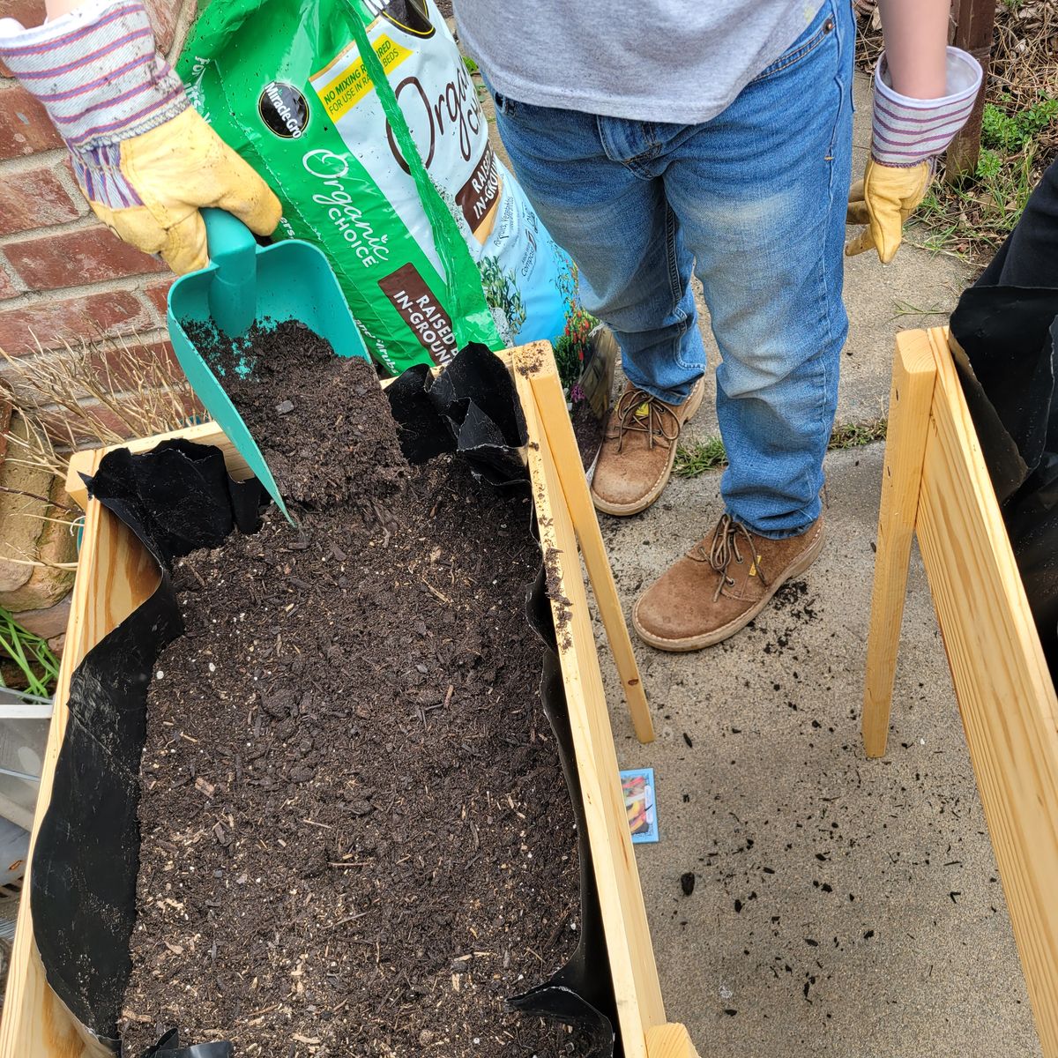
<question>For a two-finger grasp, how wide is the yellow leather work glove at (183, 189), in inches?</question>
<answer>5.2in</answer>
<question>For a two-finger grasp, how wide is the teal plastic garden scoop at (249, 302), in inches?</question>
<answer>6.5in</answer>
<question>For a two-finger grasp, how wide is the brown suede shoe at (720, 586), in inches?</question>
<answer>4.5in</answer>
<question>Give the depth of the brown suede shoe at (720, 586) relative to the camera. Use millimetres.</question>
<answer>1524mm</answer>
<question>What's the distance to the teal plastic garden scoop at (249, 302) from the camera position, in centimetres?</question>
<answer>110.8cm</answer>
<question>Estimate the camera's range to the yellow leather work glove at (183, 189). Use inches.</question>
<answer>42.1in</answer>
